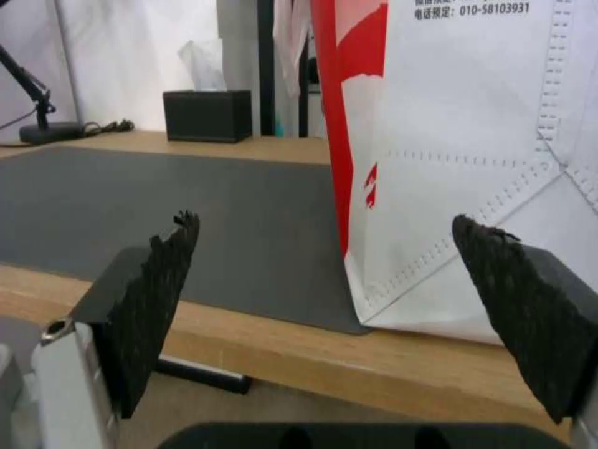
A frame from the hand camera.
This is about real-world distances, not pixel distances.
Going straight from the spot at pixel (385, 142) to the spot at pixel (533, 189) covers 96 mm.
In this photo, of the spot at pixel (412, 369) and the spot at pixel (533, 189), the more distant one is the spot at pixel (412, 369).
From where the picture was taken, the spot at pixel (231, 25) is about 922 mm away.
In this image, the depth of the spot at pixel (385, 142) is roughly 213 mm.
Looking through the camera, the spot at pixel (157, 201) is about 467 mm away.
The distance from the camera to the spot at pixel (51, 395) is 61 mm.
